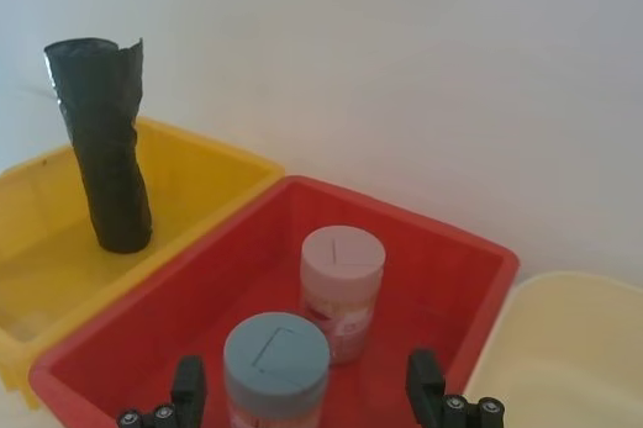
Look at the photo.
### Let me know the length of the white-lidded jar at (342, 288).
8.5cm

### is the white-lidded jar at (342, 288) over 3cm wide
yes

### What's the depth of the blue-lidded jar at (277, 385) in this frame?
21.1cm

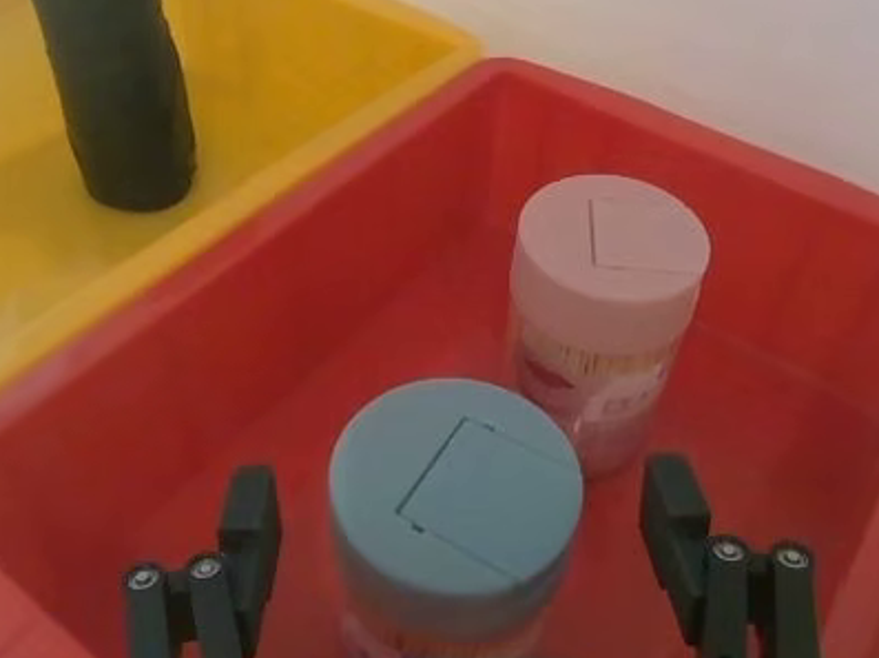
### is the blue-lidded jar at (452, 519) over 10cm wide
no

### What's the depth of the pink-lidded jar at (607, 311) in this frame?
20.9cm

